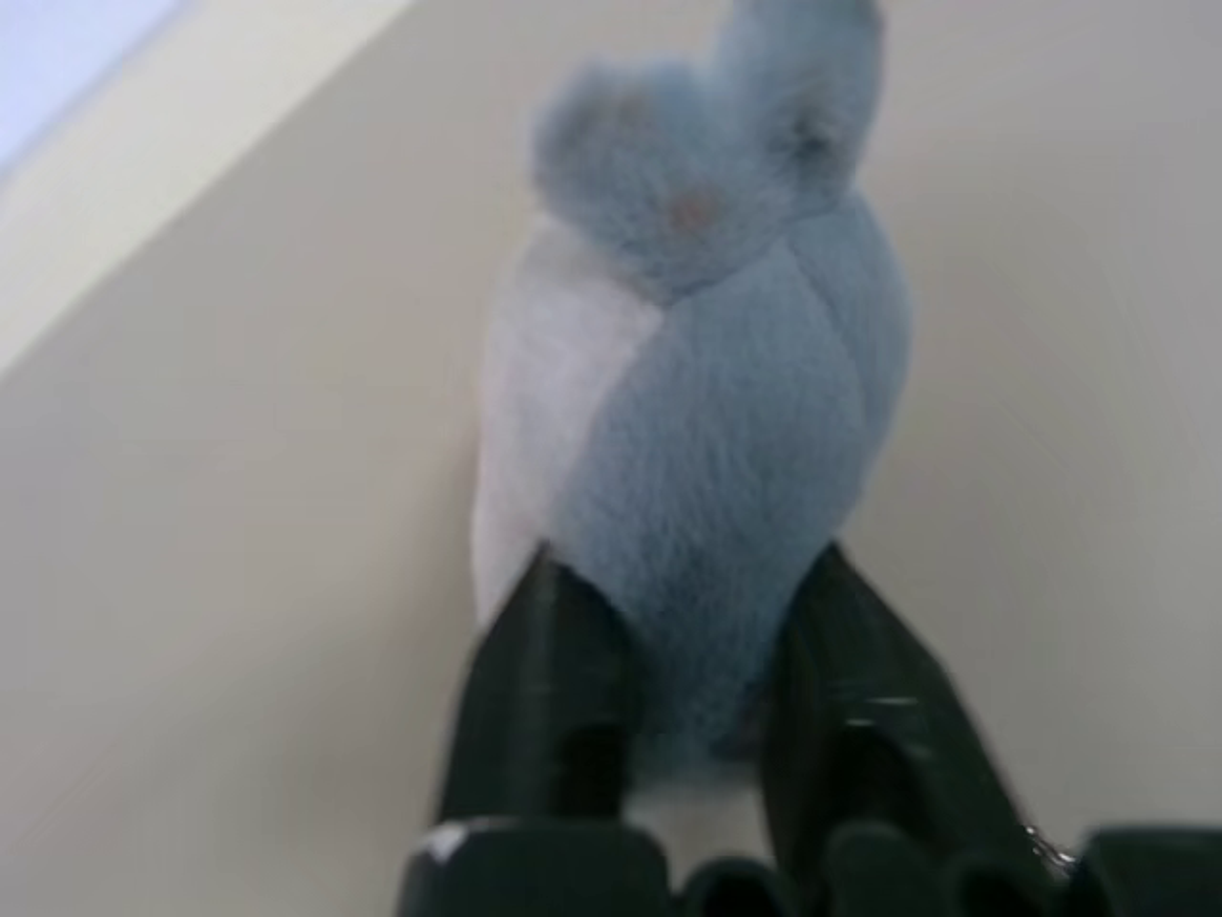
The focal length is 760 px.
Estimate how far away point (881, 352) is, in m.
0.07
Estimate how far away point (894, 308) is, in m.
0.08
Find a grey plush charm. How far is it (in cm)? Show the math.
Position in the image: (697, 354)
Opposite edges: (668, 776), (717, 44)
Size in the image = √((717 − 668)² + (776 − 44)²) = 734 px
Physical size ≈ 7.2 cm
Depth = focal length × physical size / size in the image = 760 × 7.2 / 734 = 7.5 cm
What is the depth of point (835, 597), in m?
0.07
